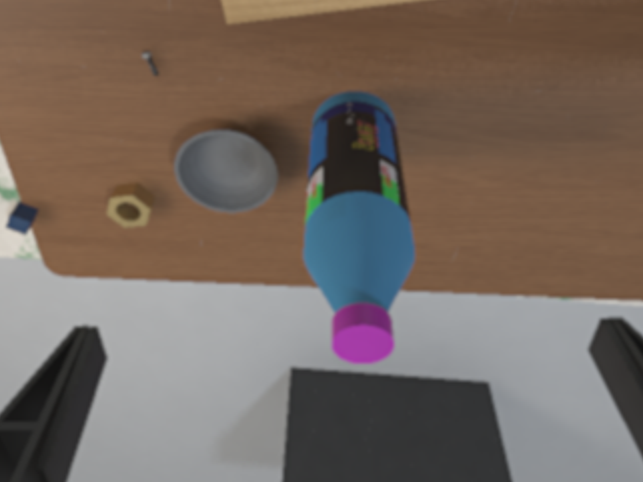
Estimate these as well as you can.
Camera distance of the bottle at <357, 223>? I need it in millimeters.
Looking through the camera, the bottle at <357, 223> is about 301 millimetres away.
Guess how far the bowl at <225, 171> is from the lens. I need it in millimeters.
The z-distance from the camera to the bowl at <225, 171> is 445 millimetres.
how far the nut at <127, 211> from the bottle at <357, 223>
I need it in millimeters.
Taking depth into account, the nut at <127, 211> and the bottle at <357, 223> are 250 millimetres apart.
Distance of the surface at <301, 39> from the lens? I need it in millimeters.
The surface at <301, 39> has a depth from the camera of 371 millimetres.
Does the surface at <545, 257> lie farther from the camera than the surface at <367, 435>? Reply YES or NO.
NO
